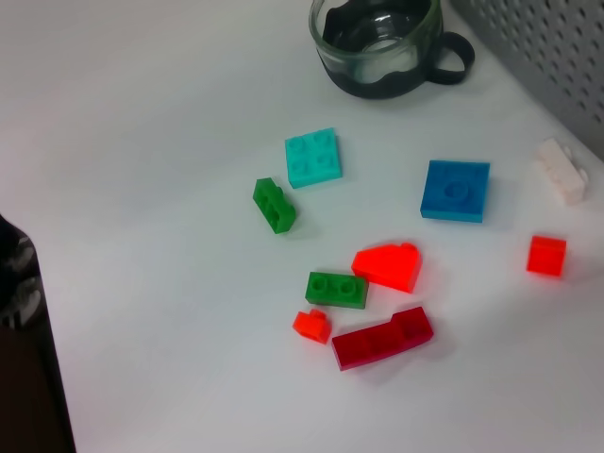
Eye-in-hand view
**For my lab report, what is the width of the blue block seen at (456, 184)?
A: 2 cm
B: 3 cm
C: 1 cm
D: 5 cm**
B

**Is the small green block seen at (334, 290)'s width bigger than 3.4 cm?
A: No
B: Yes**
A

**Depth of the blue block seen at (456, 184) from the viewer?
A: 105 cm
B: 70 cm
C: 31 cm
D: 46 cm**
C

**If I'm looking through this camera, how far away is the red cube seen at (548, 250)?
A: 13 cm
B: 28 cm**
B

